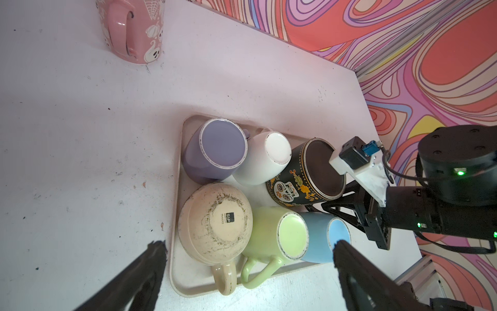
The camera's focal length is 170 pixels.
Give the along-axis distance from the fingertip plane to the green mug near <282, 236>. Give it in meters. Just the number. 0.096
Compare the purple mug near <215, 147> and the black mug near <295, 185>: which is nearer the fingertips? purple mug
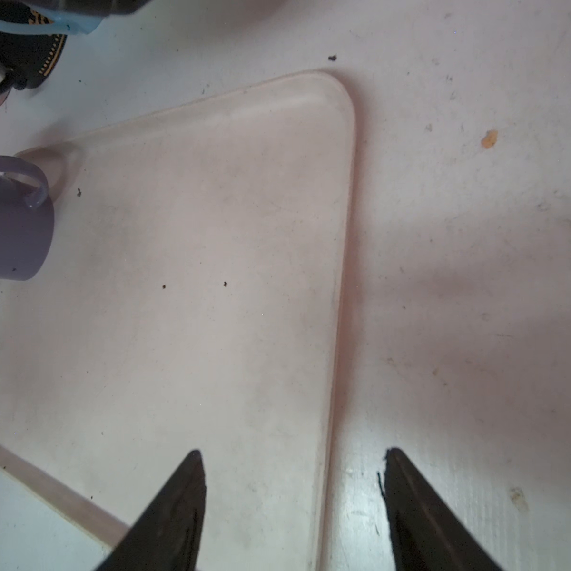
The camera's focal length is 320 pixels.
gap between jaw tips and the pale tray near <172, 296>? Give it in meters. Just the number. 0.147
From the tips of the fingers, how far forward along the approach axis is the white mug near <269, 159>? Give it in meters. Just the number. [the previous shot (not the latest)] 0.166
